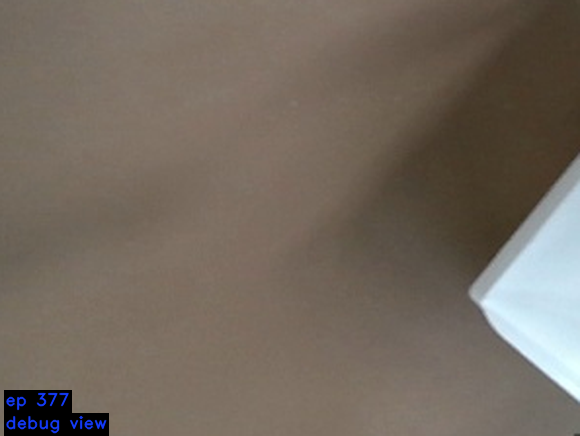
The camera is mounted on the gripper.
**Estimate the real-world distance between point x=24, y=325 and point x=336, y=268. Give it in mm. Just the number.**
181

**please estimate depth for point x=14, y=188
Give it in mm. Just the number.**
408

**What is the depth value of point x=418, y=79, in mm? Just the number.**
444

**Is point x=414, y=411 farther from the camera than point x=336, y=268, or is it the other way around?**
point x=414, y=411

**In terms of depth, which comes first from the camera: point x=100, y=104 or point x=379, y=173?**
point x=100, y=104

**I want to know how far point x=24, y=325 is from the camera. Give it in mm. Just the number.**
443

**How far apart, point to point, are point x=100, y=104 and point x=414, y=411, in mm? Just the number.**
318

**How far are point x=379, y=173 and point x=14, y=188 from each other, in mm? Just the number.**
202

